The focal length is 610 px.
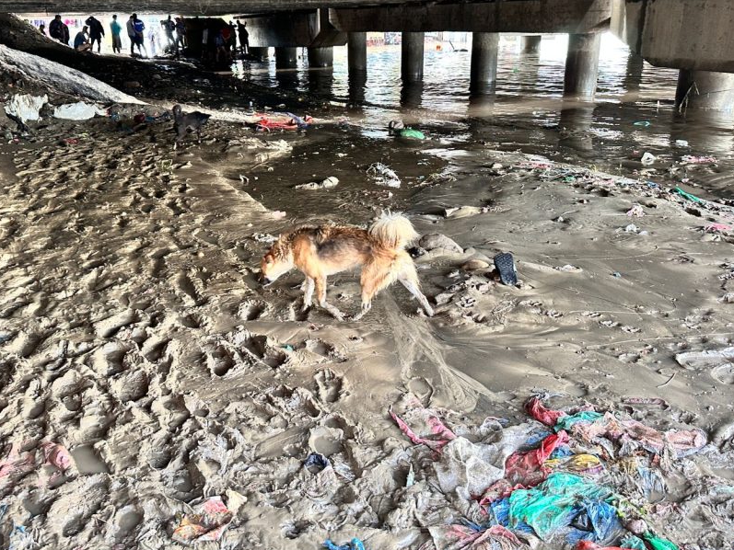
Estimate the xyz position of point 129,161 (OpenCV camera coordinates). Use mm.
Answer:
(-3974, -1902, 9941)

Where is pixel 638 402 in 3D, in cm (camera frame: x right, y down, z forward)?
(185, 87, 433)

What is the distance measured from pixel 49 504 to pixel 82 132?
393 inches

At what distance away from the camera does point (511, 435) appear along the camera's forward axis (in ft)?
13.0

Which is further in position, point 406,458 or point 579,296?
point 579,296

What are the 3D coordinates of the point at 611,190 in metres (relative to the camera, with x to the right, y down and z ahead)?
(3.41, -1.18, 8.68)

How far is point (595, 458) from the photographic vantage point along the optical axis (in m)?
3.75

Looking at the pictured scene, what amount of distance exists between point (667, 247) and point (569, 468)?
4002 millimetres

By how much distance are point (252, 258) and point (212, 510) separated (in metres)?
3.45

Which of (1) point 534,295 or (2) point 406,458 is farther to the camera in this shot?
(1) point 534,295

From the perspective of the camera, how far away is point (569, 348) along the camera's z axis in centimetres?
498

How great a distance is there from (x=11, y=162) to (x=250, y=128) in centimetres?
485

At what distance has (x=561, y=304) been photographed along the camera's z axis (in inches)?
221

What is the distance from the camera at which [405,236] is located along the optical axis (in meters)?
5.04

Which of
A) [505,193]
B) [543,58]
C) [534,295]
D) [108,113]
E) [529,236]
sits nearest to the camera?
[534,295]

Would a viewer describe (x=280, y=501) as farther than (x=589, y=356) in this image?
No

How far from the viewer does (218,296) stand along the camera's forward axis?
5.56 metres

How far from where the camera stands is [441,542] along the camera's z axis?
322 cm

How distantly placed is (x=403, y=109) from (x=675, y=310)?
13.3 m

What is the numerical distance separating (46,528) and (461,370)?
2907mm

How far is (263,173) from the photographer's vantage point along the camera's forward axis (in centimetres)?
1013

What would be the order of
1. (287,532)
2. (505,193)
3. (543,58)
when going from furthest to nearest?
(543,58) → (505,193) → (287,532)

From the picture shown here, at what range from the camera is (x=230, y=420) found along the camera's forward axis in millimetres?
4012
